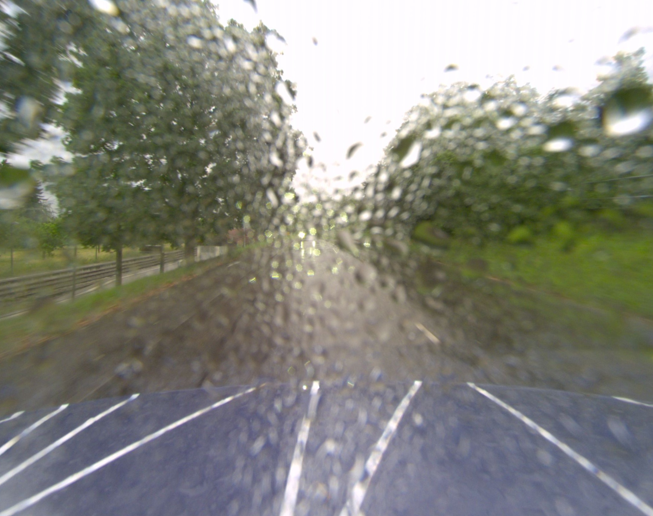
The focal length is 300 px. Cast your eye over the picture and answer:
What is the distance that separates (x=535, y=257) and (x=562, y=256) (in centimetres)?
80

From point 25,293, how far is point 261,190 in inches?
827

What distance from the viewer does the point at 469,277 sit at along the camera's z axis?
10069 mm

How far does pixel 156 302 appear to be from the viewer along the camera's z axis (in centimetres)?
626

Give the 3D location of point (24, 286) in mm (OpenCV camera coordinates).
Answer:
(-23418, 2162, 22838)

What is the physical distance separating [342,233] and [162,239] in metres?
39.2

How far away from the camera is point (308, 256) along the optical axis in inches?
617

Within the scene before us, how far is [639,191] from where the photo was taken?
18677 millimetres

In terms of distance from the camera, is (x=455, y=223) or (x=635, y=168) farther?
(x=635, y=168)

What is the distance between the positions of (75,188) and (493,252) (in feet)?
47.9

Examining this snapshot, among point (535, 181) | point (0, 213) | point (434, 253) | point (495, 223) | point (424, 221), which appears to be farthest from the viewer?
point (0, 213)

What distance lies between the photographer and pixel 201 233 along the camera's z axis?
52.2ft

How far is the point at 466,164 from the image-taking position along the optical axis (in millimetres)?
10913

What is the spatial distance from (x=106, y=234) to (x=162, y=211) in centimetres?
350

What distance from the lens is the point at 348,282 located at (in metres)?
8.91

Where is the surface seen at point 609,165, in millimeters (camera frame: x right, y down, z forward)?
(16396, -5444, 17616)

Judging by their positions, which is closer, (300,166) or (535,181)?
(535,181)

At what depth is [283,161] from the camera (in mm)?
11693

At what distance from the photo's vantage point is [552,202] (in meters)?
9.76

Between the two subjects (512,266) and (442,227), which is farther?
(442,227)

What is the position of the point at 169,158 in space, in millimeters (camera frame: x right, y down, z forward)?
(-4766, -3013, 8733)

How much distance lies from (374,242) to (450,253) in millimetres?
12235

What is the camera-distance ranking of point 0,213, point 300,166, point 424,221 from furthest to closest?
point 0,213, point 424,221, point 300,166
